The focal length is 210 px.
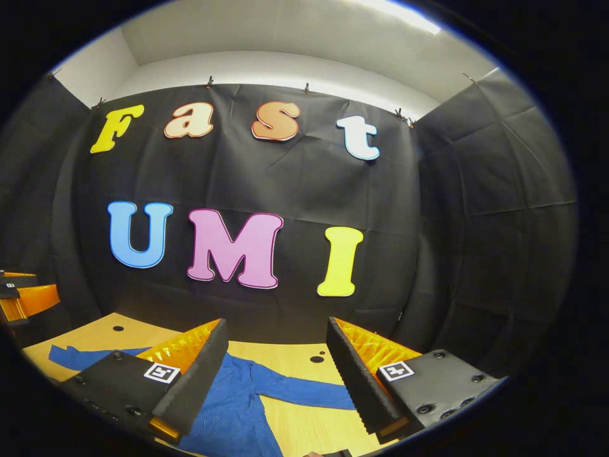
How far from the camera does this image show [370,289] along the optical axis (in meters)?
0.81

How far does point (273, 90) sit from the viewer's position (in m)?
0.86

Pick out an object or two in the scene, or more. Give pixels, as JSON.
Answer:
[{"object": "wooden table", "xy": [306, 428]}]

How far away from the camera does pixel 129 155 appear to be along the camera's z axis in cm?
57.9

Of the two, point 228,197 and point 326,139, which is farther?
point 326,139

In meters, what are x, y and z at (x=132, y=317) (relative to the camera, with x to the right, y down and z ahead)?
(-0.760, 0.463, 0.586)

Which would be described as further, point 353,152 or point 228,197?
point 353,152

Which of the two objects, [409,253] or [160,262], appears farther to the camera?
[409,253]

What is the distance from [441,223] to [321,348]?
0.83 meters

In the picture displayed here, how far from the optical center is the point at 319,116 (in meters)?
0.89

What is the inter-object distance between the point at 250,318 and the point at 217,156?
749 mm

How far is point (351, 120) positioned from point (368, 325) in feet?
3.74

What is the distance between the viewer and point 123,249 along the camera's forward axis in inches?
22.71

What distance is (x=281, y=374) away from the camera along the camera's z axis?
1.685 feet

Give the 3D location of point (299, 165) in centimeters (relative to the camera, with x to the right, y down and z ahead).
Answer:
(-1.6, -29.1, 80.2)

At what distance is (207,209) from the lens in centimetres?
68.8

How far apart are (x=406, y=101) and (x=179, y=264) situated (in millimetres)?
1908

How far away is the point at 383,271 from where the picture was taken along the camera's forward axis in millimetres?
829
